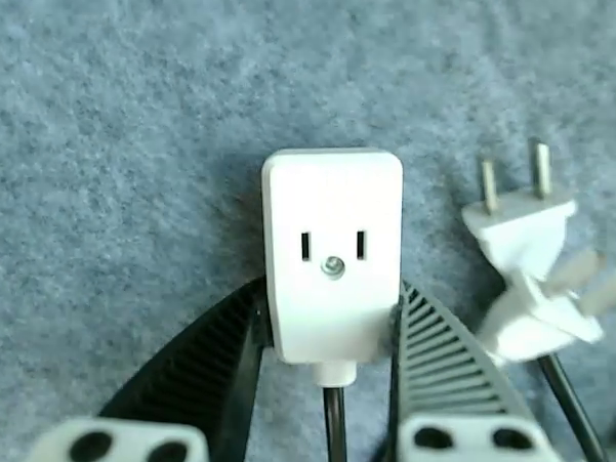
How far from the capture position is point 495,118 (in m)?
0.114

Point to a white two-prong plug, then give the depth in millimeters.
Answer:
(522, 246), 111 millimeters

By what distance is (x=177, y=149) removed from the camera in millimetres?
117

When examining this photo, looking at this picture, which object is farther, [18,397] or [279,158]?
[18,397]

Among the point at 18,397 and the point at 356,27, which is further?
the point at 18,397

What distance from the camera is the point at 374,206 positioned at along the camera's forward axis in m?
0.104

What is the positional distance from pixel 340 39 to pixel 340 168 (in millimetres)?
32

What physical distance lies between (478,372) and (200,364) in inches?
2.17

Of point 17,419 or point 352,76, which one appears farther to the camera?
point 17,419

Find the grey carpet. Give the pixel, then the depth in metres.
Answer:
(117, 134), 0.115 metres

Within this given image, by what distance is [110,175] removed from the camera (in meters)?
0.119

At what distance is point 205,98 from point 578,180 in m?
0.096

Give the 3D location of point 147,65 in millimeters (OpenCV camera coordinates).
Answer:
(-38, -39, 110)

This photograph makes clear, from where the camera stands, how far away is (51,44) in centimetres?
10.9

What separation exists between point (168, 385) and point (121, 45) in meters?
0.077

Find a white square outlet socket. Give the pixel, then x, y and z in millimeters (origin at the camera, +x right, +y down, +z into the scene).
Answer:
[332,250], at (6, 5, 107)

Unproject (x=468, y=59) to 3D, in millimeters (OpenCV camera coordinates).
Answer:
(38, -40, 109)

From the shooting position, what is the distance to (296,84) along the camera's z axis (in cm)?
11.1

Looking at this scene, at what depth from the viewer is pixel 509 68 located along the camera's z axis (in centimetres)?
11.0

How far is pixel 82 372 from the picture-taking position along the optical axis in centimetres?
13.8
